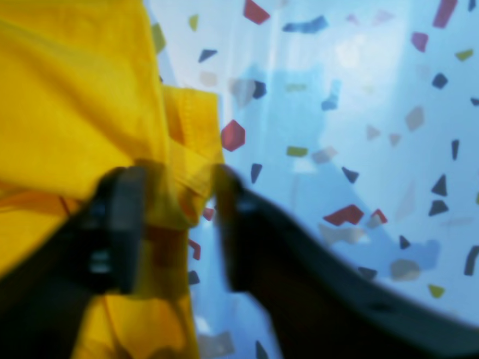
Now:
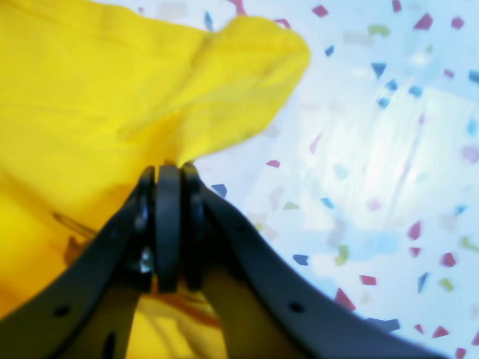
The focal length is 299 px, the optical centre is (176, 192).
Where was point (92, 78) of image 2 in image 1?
out of view
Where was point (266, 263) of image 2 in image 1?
on the gripper
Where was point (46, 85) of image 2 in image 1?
out of view
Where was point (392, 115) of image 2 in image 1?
out of view
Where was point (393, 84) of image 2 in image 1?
out of view
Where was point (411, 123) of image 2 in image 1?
out of view
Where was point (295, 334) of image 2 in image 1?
on the gripper
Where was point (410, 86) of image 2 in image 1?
out of view
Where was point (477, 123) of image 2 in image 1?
out of view
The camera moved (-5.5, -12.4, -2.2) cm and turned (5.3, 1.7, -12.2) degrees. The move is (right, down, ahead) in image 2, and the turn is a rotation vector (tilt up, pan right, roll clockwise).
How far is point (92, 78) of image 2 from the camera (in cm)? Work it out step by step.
Match in image 1: out of view, so can't triangulate
Depth by eye ≈ 15.9 cm
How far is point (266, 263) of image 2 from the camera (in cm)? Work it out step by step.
Match in image 1: it moves with the camera, so can't triangulate
Depth by eye ≈ 7.0 cm
